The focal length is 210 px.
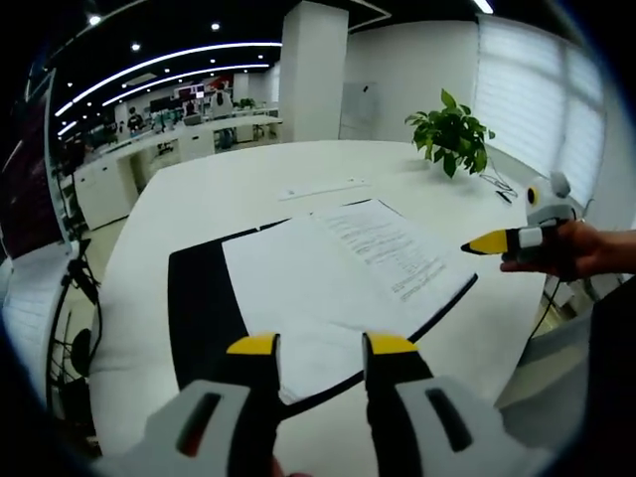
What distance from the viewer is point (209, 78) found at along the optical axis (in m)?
4.773

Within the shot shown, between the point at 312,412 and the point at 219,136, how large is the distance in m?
4.852

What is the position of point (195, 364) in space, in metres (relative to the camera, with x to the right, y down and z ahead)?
(-0.148, 0.149, 0.182)

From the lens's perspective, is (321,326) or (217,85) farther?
(217,85)

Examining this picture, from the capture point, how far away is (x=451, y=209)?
0.526m

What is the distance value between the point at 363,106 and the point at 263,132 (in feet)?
8.768

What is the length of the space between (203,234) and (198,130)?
7.014 feet

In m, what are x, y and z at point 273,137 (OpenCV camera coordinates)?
(-1.108, -2.388, 4.473)

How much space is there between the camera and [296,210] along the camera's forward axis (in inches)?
18.16

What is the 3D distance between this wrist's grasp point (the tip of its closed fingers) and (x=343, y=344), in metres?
0.124

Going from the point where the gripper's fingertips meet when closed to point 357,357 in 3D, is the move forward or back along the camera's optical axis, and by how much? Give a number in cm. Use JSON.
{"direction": "forward", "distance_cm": 9.0}

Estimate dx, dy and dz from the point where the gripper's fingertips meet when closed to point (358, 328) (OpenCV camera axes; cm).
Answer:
(4.2, 5.1, 12.0)

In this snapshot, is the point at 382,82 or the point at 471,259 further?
the point at 382,82

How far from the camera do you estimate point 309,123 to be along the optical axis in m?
2.602

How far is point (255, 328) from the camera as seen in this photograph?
9.15 inches

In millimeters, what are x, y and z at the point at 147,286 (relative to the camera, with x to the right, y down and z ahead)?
(-292, 82, 257)

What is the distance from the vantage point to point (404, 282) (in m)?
0.292

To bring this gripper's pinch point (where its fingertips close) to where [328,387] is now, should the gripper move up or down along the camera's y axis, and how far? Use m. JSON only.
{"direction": "down", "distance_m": 0.096}

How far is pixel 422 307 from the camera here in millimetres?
255

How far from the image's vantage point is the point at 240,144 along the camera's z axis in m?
4.182

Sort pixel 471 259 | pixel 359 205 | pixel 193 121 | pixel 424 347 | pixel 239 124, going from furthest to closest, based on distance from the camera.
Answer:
pixel 193 121, pixel 239 124, pixel 359 205, pixel 471 259, pixel 424 347

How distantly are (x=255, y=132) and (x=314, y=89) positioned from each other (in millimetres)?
2603

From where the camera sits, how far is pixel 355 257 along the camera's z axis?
0.333 meters

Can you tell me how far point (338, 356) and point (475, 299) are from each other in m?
0.252

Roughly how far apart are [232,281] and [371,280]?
8.12 inches

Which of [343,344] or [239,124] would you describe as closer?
[343,344]

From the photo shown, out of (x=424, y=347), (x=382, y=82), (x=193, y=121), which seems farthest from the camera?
(x=193, y=121)
